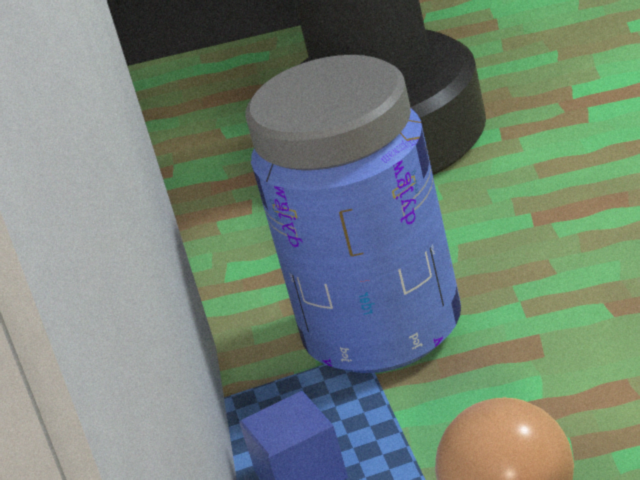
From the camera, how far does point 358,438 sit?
2.008 ft

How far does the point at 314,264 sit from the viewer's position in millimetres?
613

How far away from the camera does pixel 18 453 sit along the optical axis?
0.307m

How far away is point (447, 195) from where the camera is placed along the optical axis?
73.4cm

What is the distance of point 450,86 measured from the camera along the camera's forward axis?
73.9cm

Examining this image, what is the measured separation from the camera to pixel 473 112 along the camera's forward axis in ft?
2.467

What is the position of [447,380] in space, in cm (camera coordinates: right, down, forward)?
(4.5, 5.0, 63.1)

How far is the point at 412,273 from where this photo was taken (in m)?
0.617

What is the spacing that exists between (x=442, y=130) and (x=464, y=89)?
2.0 cm

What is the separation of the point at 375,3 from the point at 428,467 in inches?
8.42

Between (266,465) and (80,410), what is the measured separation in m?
0.276

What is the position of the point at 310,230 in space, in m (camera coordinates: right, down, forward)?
(-0.003, -0.003, 0.604)

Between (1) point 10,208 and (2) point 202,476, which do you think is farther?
(2) point 202,476

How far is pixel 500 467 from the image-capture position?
529 millimetres

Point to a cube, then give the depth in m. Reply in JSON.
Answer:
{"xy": [293, 442], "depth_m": 0.579}

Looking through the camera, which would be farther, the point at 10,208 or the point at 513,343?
the point at 513,343

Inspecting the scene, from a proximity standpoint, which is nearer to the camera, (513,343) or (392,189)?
(392,189)

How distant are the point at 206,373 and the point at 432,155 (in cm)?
18.2
